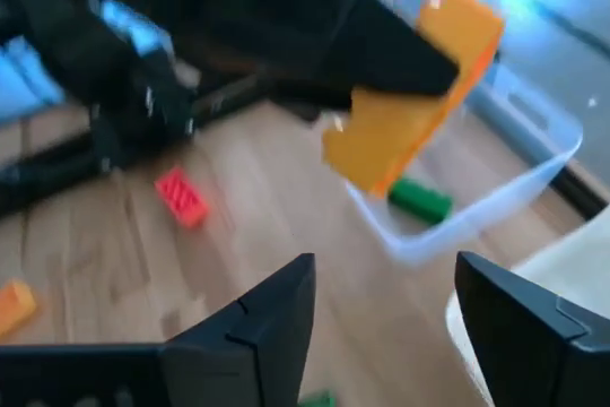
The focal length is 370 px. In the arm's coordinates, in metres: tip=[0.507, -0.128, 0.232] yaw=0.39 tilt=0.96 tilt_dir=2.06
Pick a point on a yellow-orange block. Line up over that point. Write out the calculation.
Yellow-orange block: at (372, 148)
Spot straight below the gripper: (407, 385)
Offset right in the picture ≈ -0.002 m
Offset up in the picture ≈ 0.029 m
Picture right, in the arm's axes = (cos(yaw), sin(yaw)) = (cos(0.39), sin(0.39)) = (0.925, 0.380)
Picture up, in the arm's axes = (-sin(yaw), cos(yaw)) = (-0.380, 0.925)
Move = offset right × picture right + offset up × picture up = -0.002 × (0.925, 0.380) + 0.029 × (-0.380, 0.925) = (-0.013, 0.026) m
Target = tip + move = (0.507, -0.128) + (-0.013, 0.026) = (0.494, -0.102) m
Length of the move = √((-0.013)² + 0.026²) = 0.029 m
Lined up before moving (within 0.02 m)? 0.029 ≥ 0.02, so no
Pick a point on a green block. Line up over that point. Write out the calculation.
Green block: at (421, 201)
Spot straight below the gripper: (407, 385)
Offset right in the picture ≈ 0.027 m
Offset up in the picture ≈ 0.151 m
Picture right, in the arm's axes = (cos(yaw), sin(yaw)) = (cos(0.39), sin(0.39)) = (0.925, 0.380)
Picture up, in the arm's axes = (-sin(yaw), cos(yaw)) = (-0.380, 0.925)
Move = offset right × picture right + offset up × picture up = 0.027 × (0.925, 0.380) + 0.151 × (-0.380, 0.925) = (-0.032, 0.150) m
Target = tip + move = (0.507, -0.128) + (-0.032, 0.150) = (0.475, 0.022) m
Length of the move = √((-0.032)² + 0.150²) = 0.153 m
Lined up before moving (within 0.02 m)? 0.153 ≥ 0.02, so no
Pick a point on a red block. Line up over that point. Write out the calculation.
Red block: at (181, 197)
Spot straight below the gripper: (407, 385)
Offset right in the picture ≈ -0.233 m
Offset up in the picture ≈ 0.188 m
Picture right, in the arm's axes = (cos(yaw), sin(yaw)) = (cos(0.39), sin(0.39)) = (0.925, 0.380)
Picture up, in the arm's axes = (-sin(yaw), cos(yaw)) = (-0.380, 0.925)
Move = offset right × picture right + offset up × picture up = -0.233 × (0.925, 0.380) + 0.188 × (-0.380, 0.925) = (-0.287, 0.085) m
Target = tip + move = (0.507, -0.128) + (-0.287, 0.085) = (0.220, -0.043) m
Length of the move = √((-0.287)² + 0.085²) = 0.299 m
Lined up before moving (within 0.02 m)? 0.299 ≥ 0.02, so no
